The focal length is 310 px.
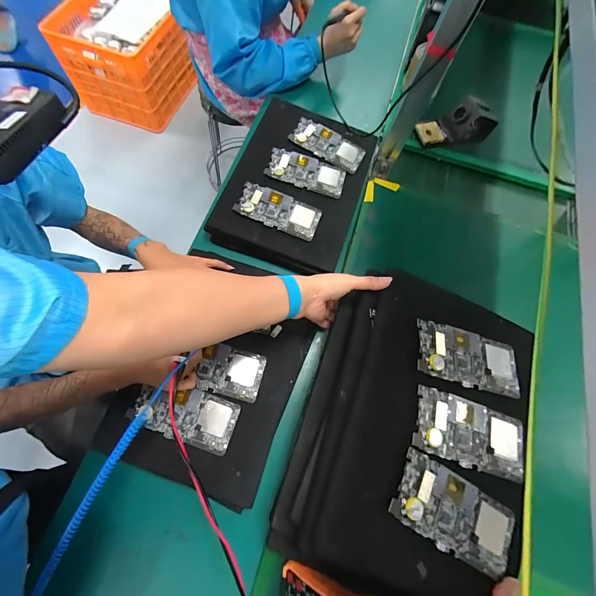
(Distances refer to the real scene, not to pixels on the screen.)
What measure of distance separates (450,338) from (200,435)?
1.231 feet

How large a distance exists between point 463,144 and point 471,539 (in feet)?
2.24

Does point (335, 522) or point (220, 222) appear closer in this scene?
point (335, 522)

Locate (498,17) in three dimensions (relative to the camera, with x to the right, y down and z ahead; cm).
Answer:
(45.9, -64.5, 69.3)

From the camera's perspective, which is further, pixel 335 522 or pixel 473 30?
pixel 473 30

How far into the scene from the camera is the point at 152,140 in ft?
4.39

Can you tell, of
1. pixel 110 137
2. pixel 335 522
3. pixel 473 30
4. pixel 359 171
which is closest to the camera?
pixel 335 522

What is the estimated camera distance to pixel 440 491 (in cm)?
36.8

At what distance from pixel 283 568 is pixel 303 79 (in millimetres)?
900

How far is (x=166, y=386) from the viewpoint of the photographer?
45.1 centimetres

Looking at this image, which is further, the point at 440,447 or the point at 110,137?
the point at 110,137

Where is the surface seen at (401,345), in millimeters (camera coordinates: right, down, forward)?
(131, 59, 411)

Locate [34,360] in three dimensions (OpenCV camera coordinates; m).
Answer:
(-0.195, 0.046, 0.218)

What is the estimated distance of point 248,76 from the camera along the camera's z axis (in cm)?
65.8

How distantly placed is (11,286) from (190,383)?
0.979 ft

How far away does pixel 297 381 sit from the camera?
20.61 inches

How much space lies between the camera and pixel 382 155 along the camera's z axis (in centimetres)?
61.8

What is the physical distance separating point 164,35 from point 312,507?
1.56m

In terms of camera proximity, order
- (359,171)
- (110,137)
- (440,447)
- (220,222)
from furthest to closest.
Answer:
1. (110,137)
2. (359,171)
3. (220,222)
4. (440,447)

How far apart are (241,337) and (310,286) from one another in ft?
0.52

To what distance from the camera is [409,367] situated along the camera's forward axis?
15.76 inches

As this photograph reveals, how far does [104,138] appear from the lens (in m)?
1.26

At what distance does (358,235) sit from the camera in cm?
59.7
